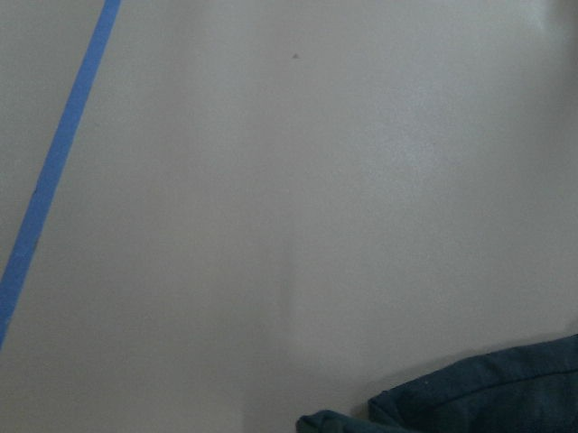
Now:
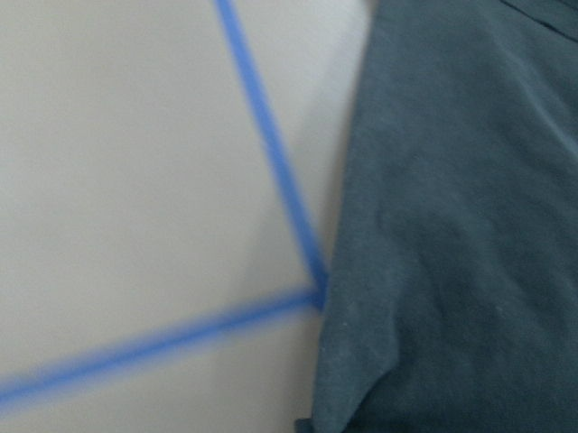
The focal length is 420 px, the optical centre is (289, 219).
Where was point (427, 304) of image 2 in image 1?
out of view
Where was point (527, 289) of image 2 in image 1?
out of view
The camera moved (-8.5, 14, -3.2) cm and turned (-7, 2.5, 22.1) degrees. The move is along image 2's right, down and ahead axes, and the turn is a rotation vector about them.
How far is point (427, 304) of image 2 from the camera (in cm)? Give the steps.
In image 1: out of view, so can't triangulate
Depth ≈ 20.2 cm
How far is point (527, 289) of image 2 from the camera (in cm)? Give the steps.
In image 1: out of view, so can't triangulate
Depth ≈ 20.7 cm
